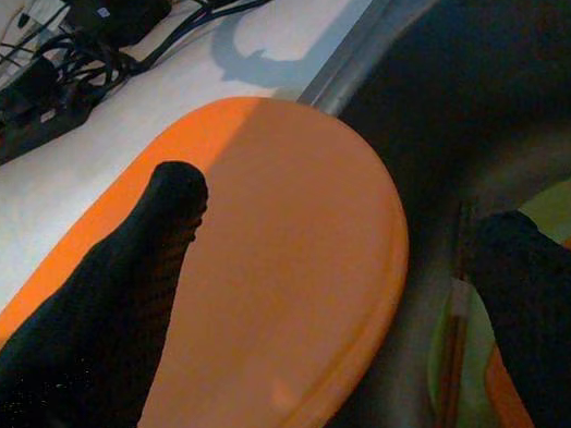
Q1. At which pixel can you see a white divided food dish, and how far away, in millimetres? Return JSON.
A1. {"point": null, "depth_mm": null}

